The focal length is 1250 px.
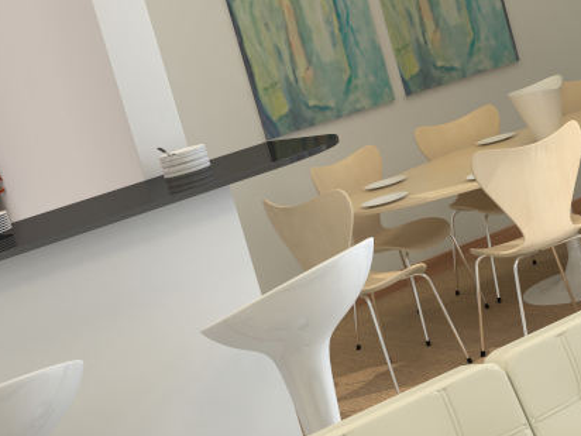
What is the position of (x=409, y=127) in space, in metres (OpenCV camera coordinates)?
(0.68, -0.52, 7.10)

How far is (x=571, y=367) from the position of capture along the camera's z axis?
202 centimetres

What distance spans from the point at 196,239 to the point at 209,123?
133 inches

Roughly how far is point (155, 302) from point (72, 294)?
21 centimetres

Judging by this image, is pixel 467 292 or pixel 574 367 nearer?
pixel 574 367

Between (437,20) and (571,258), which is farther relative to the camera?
(437,20)

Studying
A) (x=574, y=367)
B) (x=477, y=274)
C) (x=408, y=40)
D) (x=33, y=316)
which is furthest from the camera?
(x=408, y=40)

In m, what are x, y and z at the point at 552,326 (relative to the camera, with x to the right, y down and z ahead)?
(0.44, 0.18, 2.09)

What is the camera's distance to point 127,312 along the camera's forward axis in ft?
10.5

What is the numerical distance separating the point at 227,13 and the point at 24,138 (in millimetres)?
1897

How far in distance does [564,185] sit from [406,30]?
2.38 metres

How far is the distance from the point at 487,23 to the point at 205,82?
181 centimetres

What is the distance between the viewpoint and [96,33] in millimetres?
3841

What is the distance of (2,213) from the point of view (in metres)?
3.38

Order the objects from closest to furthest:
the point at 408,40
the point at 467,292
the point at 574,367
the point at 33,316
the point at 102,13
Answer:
the point at 574,367 < the point at 33,316 < the point at 102,13 < the point at 467,292 < the point at 408,40

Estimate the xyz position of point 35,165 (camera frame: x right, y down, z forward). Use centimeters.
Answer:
(-99, -21, 502)

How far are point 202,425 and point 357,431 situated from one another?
146 cm

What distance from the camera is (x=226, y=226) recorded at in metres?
3.30

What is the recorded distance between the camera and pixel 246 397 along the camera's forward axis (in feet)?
10.9

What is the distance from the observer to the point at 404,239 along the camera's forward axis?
6036 millimetres

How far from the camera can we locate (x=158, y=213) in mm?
3223

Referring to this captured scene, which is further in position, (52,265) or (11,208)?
(11,208)

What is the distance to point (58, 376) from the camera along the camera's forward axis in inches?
102
